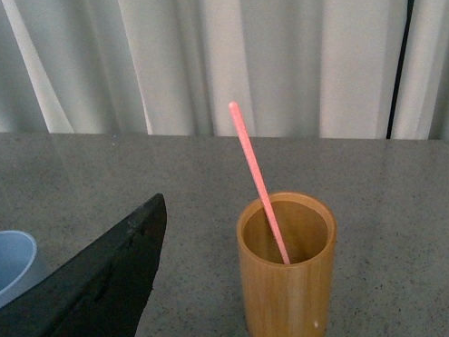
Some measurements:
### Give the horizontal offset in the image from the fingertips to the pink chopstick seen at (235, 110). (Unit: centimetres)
left: 4.5

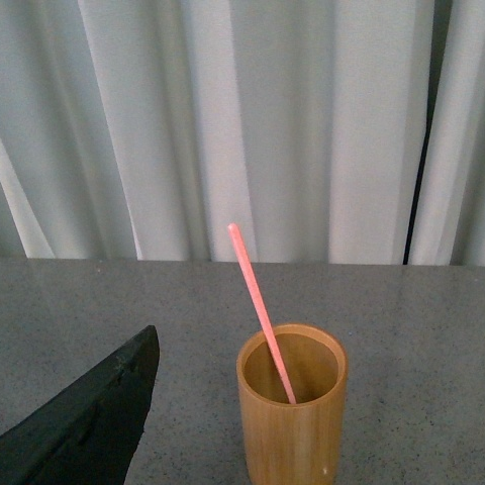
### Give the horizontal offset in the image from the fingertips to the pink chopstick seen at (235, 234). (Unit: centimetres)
left: 4.5

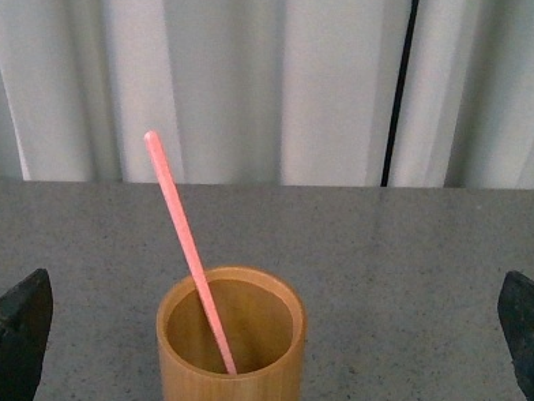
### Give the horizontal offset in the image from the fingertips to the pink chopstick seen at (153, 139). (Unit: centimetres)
left: 4.6

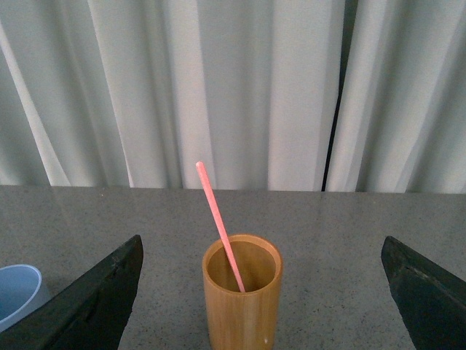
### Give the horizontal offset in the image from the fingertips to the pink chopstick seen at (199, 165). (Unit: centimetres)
left: 4.3

